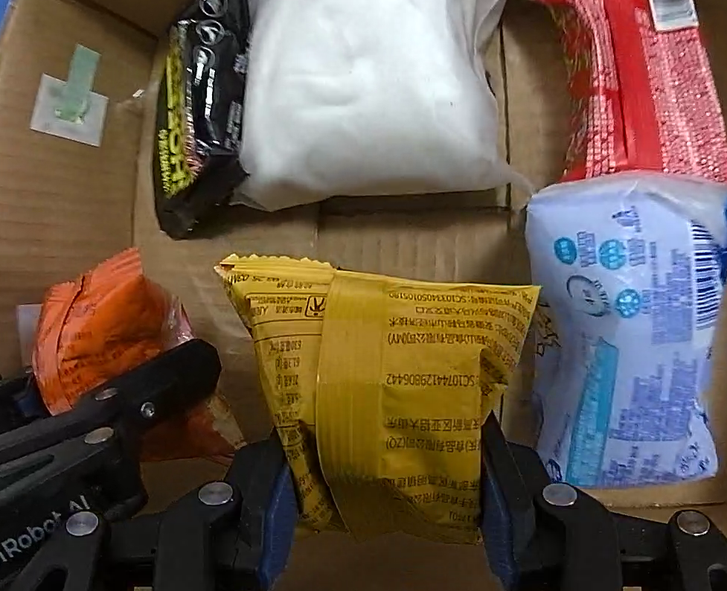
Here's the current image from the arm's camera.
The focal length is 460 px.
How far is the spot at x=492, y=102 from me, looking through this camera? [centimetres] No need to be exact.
13 centimetres

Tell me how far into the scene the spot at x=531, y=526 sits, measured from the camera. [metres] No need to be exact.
0.07 metres

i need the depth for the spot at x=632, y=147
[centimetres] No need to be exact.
12 centimetres

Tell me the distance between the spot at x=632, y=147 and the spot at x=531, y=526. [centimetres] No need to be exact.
11 centimetres

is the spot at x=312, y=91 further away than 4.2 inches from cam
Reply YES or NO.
YES

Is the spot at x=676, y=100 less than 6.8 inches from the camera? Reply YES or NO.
YES

